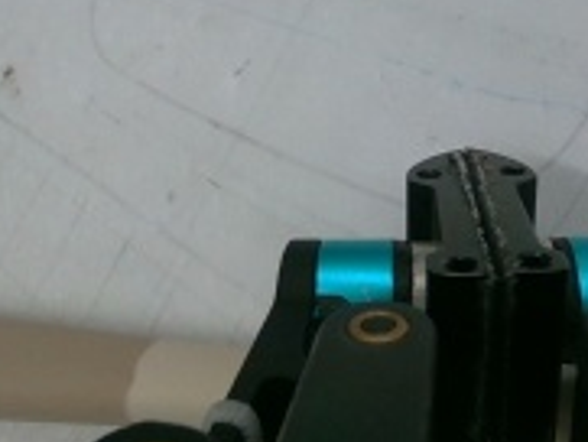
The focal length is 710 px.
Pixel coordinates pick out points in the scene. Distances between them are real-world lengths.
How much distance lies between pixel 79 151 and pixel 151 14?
0.125 ft

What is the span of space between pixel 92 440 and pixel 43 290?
4.1cm

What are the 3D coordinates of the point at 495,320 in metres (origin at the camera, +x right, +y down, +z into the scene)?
(0.019, 0.009, 0.066)

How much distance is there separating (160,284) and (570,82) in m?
0.091

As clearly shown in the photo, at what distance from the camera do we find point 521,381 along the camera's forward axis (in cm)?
6.6

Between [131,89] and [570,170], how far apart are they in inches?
4.33

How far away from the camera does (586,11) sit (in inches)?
4.33

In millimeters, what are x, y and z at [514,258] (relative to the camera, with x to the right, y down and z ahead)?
(21, 4, 65)

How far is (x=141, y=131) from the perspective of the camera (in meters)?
0.169

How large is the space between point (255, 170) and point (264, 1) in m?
0.040

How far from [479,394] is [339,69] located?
8.5cm

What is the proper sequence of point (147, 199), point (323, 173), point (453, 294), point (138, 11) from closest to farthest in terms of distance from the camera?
point (453, 294) < point (323, 173) < point (147, 199) < point (138, 11)

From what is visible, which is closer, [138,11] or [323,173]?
[323,173]

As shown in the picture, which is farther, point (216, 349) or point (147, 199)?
point (147, 199)

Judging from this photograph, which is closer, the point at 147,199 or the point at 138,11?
the point at 147,199

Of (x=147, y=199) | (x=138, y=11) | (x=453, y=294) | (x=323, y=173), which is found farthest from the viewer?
(x=138, y=11)

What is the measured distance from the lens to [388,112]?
0.422 ft

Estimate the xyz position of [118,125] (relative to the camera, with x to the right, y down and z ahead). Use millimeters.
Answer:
(-41, -23, 175)

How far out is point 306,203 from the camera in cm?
13.5

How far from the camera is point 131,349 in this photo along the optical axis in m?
0.141

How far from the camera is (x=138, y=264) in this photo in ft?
0.519

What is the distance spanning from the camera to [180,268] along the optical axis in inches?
5.92

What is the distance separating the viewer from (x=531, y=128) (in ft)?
0.364
